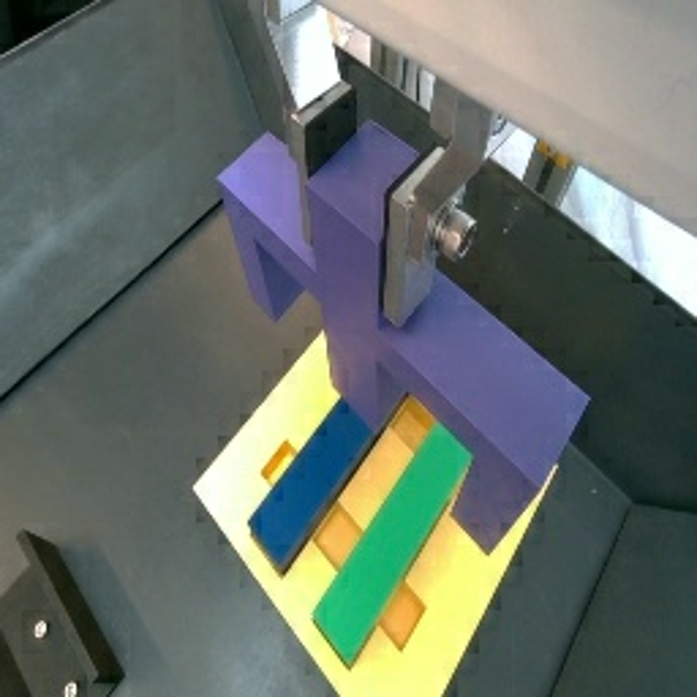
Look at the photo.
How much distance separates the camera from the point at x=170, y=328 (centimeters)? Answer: Approximately 49.2 cm
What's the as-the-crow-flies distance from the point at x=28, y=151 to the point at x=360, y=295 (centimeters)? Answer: Approximately 48.1 cm
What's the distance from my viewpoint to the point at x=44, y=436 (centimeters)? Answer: Approximately 44.0 cm
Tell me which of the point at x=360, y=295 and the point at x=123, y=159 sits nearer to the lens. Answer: The point at x=360, y=295
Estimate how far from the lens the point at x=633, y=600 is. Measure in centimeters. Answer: Approximately 35.9 cm
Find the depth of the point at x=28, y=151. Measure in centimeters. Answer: Approximately 45.2 cm
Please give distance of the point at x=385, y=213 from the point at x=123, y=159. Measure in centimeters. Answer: Approximately 48.4 cm
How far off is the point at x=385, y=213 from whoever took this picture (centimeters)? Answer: Approximately 12.5 cm
